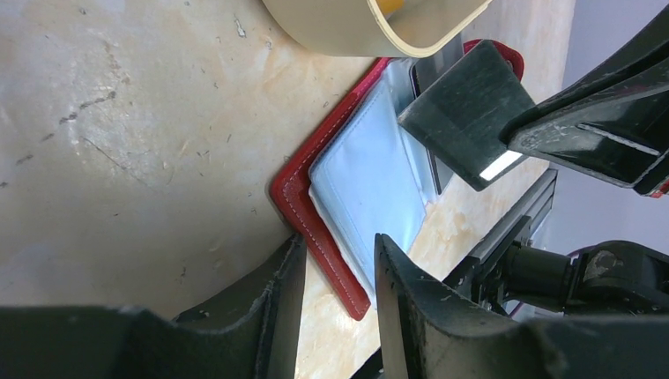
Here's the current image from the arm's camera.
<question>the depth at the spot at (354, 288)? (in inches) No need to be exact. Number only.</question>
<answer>7</answer>
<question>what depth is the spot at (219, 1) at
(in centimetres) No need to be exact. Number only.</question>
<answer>11</answer>
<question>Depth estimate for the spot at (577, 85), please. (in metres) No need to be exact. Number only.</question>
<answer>0.20</answer>
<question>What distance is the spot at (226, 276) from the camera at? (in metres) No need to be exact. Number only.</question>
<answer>0.13</answer>
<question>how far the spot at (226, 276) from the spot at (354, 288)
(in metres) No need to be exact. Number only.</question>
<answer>0.07</answer>
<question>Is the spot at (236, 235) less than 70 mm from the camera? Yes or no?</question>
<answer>no</answer>
